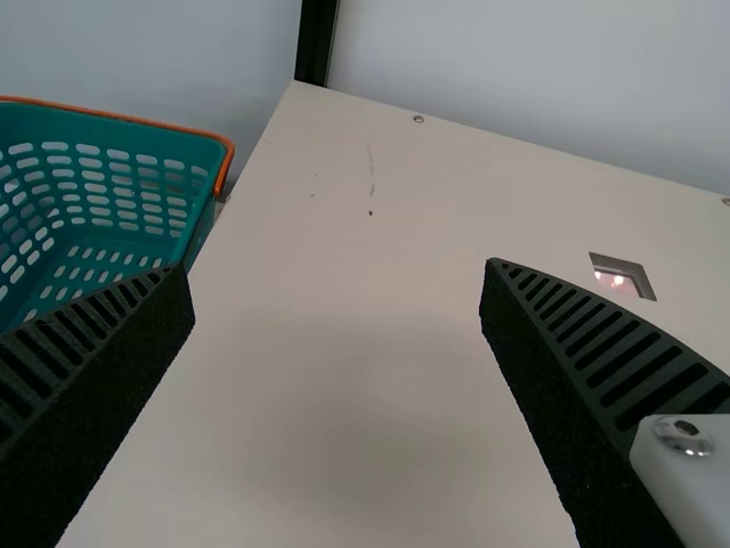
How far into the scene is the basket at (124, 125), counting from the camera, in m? 0.510
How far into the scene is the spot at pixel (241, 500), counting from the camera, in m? 0.240
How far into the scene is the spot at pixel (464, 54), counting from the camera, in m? 0.559
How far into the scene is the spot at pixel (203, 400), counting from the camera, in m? 0.272
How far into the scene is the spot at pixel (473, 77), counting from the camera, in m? 0.579
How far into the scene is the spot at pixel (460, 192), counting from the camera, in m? 0.478
